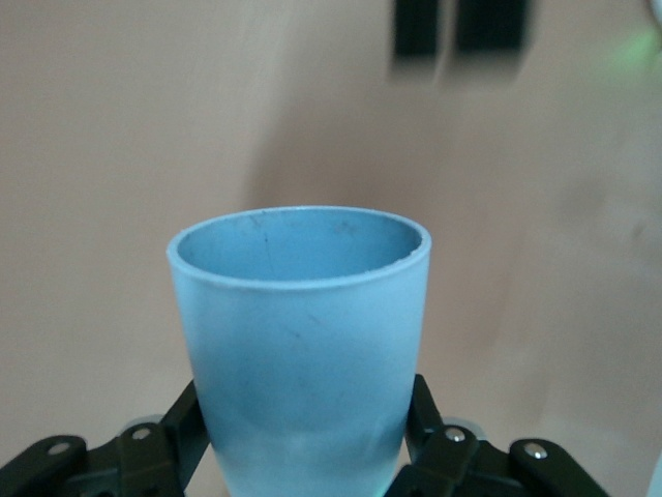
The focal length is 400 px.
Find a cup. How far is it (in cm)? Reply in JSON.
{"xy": [302, 299], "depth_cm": 9.9}
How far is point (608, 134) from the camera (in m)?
0.593
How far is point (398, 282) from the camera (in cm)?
11.1
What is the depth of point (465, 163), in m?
0.555
